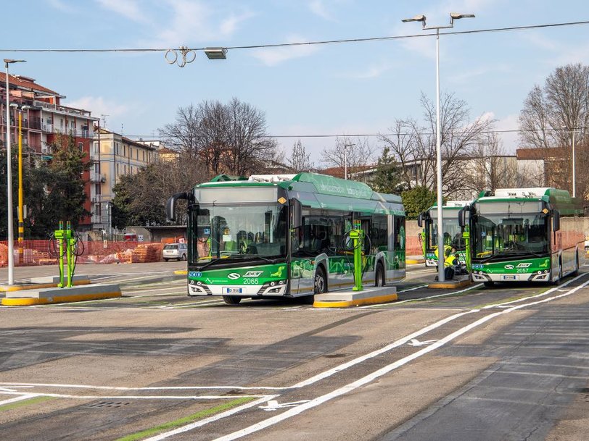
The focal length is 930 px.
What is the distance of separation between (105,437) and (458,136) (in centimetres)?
7248

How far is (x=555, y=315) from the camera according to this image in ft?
62.5

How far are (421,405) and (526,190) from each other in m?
23.5

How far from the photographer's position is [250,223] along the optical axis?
21.7 m

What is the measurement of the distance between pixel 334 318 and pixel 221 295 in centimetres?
393

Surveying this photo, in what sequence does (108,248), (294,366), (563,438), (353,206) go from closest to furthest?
(563,438)
(294,366)
(353,206)
(108,248)

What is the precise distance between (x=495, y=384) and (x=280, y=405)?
257 centimetres

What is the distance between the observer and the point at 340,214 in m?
24.9

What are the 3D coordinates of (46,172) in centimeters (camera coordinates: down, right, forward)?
(-406, -2107, 7844)

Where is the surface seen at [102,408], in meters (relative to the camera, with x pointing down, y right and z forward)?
(1.94, -1.98, 9.55)

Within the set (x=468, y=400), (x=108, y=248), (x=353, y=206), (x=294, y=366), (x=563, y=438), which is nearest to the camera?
(x=563, y=438)

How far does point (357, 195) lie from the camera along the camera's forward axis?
26.7m

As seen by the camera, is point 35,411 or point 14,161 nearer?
point 35,411

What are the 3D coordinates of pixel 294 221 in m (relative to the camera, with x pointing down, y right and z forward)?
(0.02, 0.01, 21.36)

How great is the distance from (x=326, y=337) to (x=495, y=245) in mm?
15336

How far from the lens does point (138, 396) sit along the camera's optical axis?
10.3m

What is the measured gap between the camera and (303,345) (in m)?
14.6

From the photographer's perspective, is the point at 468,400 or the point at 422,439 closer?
the point at 422,439

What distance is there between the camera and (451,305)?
22.1 meters

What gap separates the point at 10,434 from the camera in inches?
322

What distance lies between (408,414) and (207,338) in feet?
24.9

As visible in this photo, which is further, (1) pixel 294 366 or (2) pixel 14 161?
(2) pixel 14 161

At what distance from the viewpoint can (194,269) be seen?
22.0 metres
